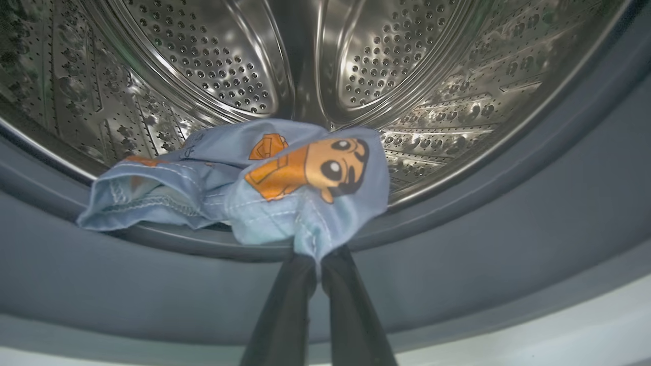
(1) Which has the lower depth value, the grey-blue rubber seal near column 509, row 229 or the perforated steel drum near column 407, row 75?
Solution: grey-blue rubber seal
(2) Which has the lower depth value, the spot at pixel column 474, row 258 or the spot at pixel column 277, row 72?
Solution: spot at pixel column 474, row 258
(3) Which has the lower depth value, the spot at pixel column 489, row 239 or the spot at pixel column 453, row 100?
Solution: spot at pixel column 489, row 239
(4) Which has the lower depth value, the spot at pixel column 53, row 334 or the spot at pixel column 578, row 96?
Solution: spot at pixel column 53, row 334
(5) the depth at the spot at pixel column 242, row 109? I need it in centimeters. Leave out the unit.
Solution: 41.9
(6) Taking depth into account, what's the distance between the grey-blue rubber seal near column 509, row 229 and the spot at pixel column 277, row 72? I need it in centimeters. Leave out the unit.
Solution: 36.1
